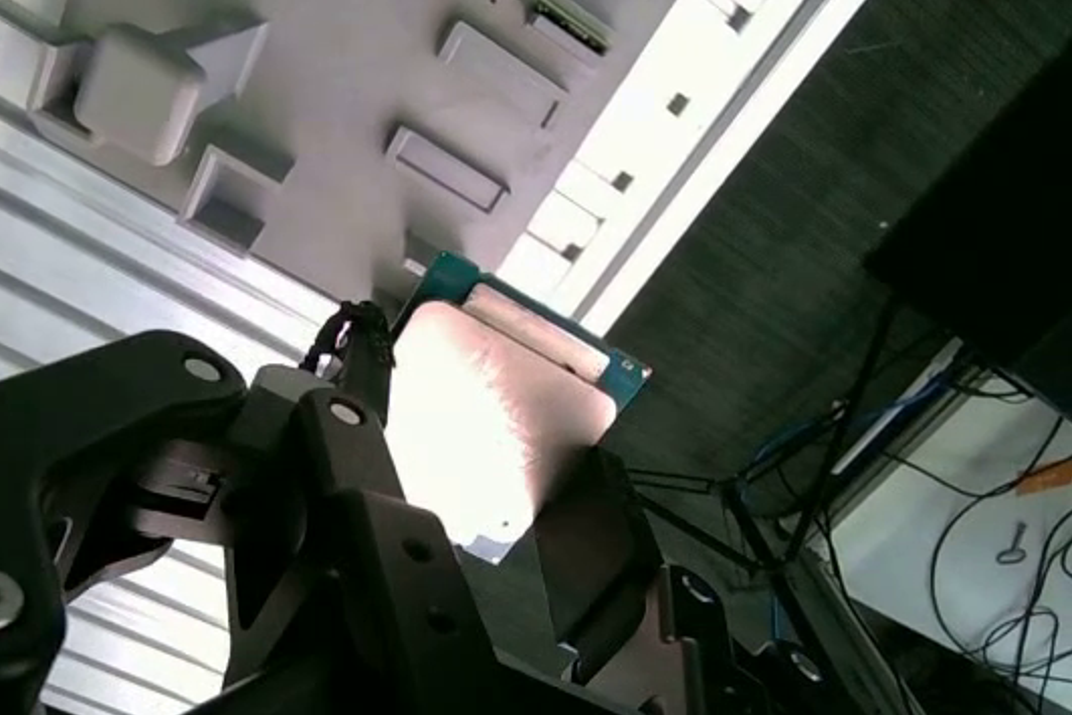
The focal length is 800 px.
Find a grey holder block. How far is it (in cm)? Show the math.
Position in the image: (479, 57)
Endpoints: (447, 38), (554, 110)
Span in the image = sqrt((554 - 447)^2 + (110 - 38)^2) = 129 px
Actual span ≈ 5.4 cm
Distance from the camera = focal length * actual span / span in the image = 800 * 5.4 / 129 = 33.5 cm
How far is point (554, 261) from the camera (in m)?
0.40
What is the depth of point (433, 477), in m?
0.16
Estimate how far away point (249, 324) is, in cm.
41.4
